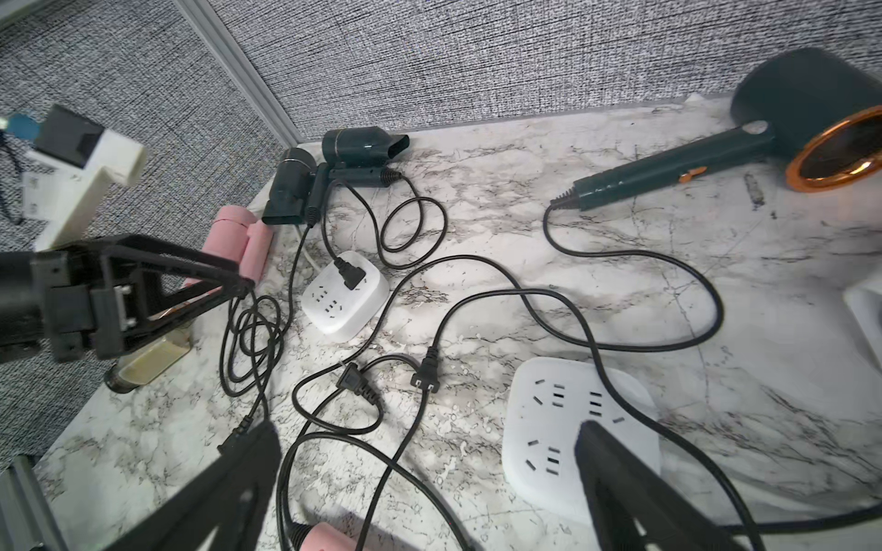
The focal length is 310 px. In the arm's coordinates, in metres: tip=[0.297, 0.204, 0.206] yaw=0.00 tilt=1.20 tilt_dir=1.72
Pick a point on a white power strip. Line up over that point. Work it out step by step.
White power strip: at (558, 395)
Spot straight below the gripper: (523, 508)
Offset right in the image ≈ 0.043 m
Offset up in the image ≈ 0.064 m
Image right, in the arm's axes = (cos(yaw), sin(yaw)) = (cos(0.00), sin(0.00)) = (1.000, 0.000)
Image up, in the arm's axes = (-sin(yaw), cos(yaw)) = (0.000, 1.000)
Move = offset right · image right + offset up · image up = 0.043 · (1.000, 0.000) + 0.064 · (0.000, 1.000) = (0.043, 0.064) m
Target = tip + move = (0.297, 0.204) + (0.043, 0.064) = (0.340, 0.268) m
Distance to move = √(0.043² + 0.064²) = 0.077 m
Lined up to begin with (within 0.02 m)? 0.077 ≥ 0.02, so no
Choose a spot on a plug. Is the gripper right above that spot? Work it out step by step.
Plug: at (424, 379)
Spot straight below the gripper: (523, 508)
Offset right in the image ≈ -0.073 m
Offset up in the image ≈ 0.094 m
Image right, in the arm's axes = (cos(yaw), sin(yaw)) = (cos(0.00), sin(0.00)) = (1.000, 0.000)
Image up, in the arm's axes = (-sin(yaw), cos(yaw)) = (0.000, 1.000)
Move = offset right · image right + offset up · image up = -0.073 · (1.000, 0.000) + 0.094 · (0.000, 1.000) = (-0.073, 0.094) m
Target = tip + move = (0.297, 0.204) + (-0.073, 0.094) = (0.224, 0.298) m
Distance to move = √((-0.073)² + 0.094²) = 0.119 m
Lined up (within 0.02 m)? 0.119 ≥ 0.02, so no
